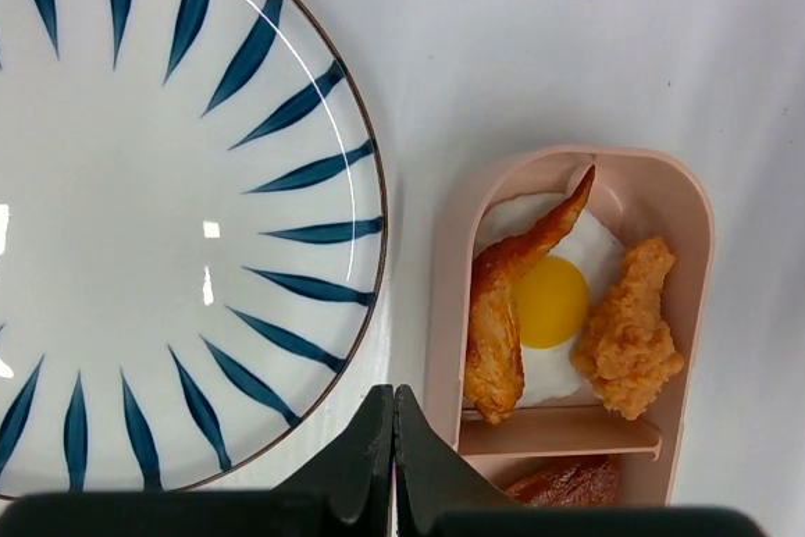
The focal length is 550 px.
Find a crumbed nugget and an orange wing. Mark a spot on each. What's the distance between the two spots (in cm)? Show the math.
Crumbed nugget: pixel (629, 329), depth ≈ 21.0 cm
Orange wing: pixel (497, 342), depth ≈ 20.3 cm
Offset across the image ≈ 5.3 cm
Depth offset = 21.0 − 20.3 = 0.7 cm
Total distance = √(offset across the image² + depth offset²) = √(5.3² + 0.7²) = 5.3 cm
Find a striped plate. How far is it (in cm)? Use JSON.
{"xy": [145, 231], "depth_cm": 19.1}
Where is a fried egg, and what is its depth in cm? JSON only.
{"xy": [552, 301], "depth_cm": 22.3}
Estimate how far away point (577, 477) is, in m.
0.244
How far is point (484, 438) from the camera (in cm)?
22.2
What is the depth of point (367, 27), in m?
0.197
